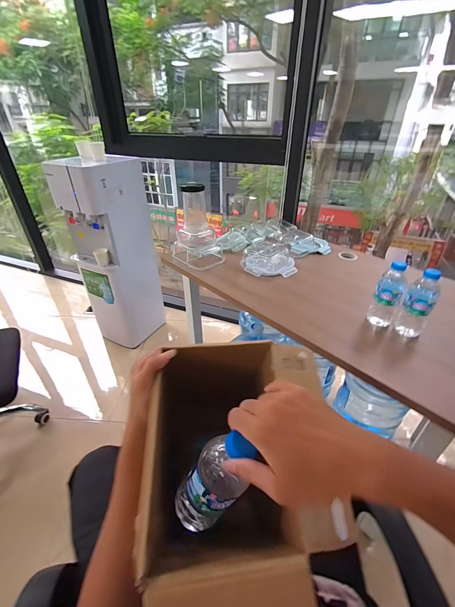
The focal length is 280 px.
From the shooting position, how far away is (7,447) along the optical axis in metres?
1.11

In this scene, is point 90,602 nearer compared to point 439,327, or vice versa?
point 90,602

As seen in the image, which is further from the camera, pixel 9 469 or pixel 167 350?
pixel 9 469

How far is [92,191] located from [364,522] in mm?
1388

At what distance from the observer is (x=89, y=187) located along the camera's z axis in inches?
46.23

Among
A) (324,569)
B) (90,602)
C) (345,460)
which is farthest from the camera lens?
(324,569)

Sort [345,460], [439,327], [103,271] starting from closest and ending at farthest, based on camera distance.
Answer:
1. [345,460]
2. [439,327]
3. [103,271]

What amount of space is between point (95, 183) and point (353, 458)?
1.32 m

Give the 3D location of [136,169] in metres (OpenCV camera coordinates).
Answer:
(-0.446, -0.653, 1.355)

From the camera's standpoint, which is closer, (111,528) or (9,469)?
(111,528)

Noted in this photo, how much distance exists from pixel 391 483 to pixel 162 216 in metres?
2.02

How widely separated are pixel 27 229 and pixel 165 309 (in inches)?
50.45

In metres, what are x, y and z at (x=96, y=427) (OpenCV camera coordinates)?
(-0.590, 0.555, 1.249)

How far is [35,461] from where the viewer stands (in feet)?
3.67

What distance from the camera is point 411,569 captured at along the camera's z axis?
40.3 centimetres

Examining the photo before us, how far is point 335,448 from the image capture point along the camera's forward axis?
8.83 inches

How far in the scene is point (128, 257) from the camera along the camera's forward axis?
1.48 meters

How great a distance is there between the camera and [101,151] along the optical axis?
1.24 metres

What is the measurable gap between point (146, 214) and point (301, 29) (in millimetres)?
1000

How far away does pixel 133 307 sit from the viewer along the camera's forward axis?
5.359 ft

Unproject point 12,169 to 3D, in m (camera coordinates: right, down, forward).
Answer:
(-1.413, -0.878, 1.822)

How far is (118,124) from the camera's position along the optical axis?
1489 mm

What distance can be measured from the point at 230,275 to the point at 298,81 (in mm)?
764
